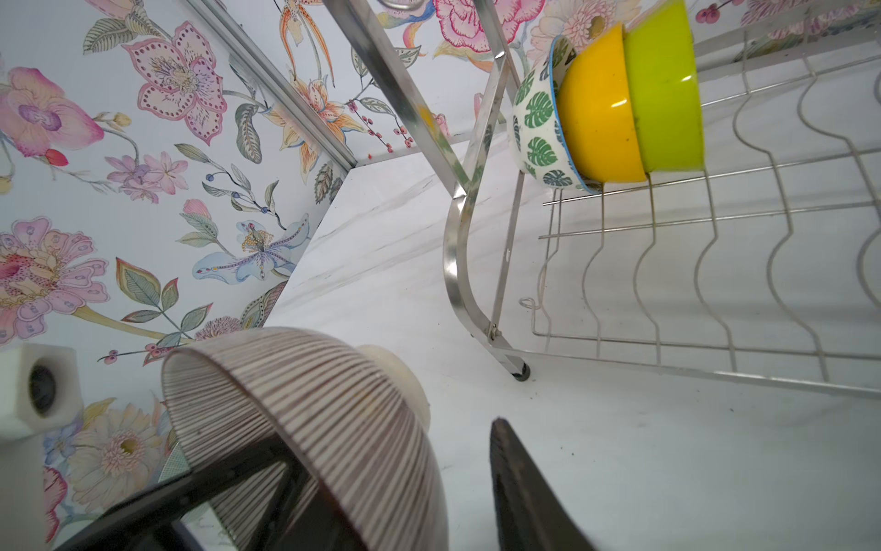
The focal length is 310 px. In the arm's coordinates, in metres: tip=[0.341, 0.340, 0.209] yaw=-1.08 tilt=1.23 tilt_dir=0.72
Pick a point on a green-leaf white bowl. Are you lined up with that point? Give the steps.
Green-leaf white bowl: pixel (537, 140)
Where the gripper would land, going straight down: (425, 437)
Error right in the picture: about 0.062 m
Error up in the picture: about 0.192 m
Picture right, in the arm's axes = (cos(yaw), sin(yaw)) = (cos(-1.08), sin(-1.08)) = (0.471, -0.882)
Picture up, in the arm's axes = (-sin(yaw), cos(yaw)) = (0.882, 0.471)
Move = error right * picture right + error up * picture up = 0.062 * (0.471, -0.882) + 0.192 * (0.882, 0.471) = (0.199, 0.036) m
New position = tip + move = (0.341, 0.340) + (0.199, 0.036) = (0.540, 0.376) m
Length of the move = sqrt(0.199^2 + 0.036^2) = 0.202 m
Lined up (within 0.02 m)? 0.202 >= 0.02, so no
